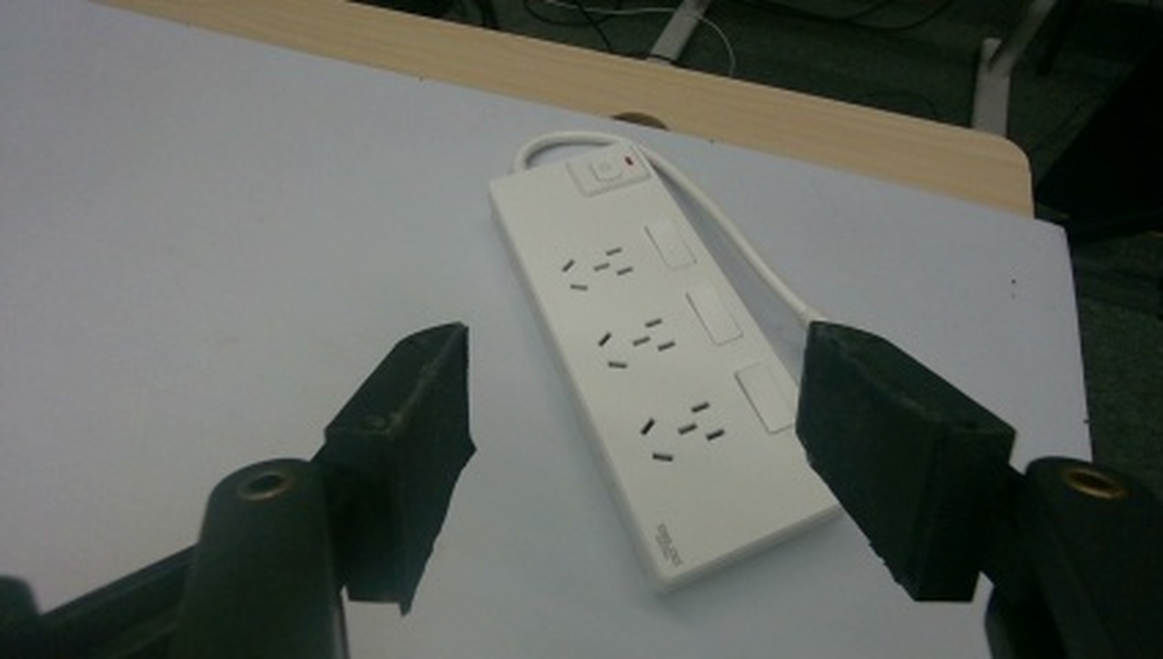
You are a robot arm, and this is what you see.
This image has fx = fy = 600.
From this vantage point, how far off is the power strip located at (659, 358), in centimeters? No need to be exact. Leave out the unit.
25
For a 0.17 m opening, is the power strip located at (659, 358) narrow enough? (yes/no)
Yes.
